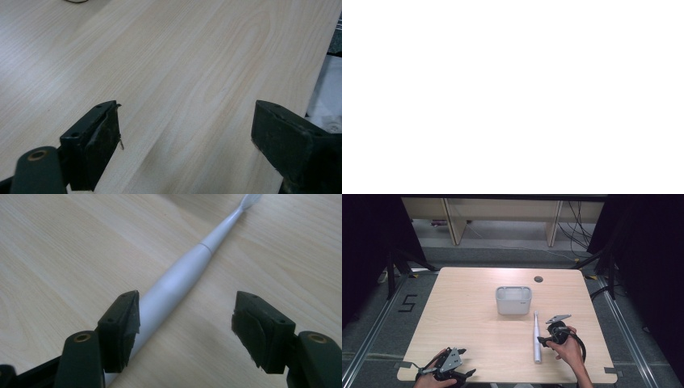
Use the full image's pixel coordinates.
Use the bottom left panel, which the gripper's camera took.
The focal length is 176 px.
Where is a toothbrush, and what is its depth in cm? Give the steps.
Pixel: (177, 280)
Opposite edges: (177, 260), (198, 278)
Span in pixels = sqrt((198 - 177)^2 + (278 - 260)^2) = 28 px
Actual span ≈ 2.4 cm
Depth = focal length * actual span / span in pixels = 176 * 2.4 / 28 = 15.1 cm
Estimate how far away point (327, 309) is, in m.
0.14
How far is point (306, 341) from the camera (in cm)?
6.1
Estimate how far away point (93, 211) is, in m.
0.19
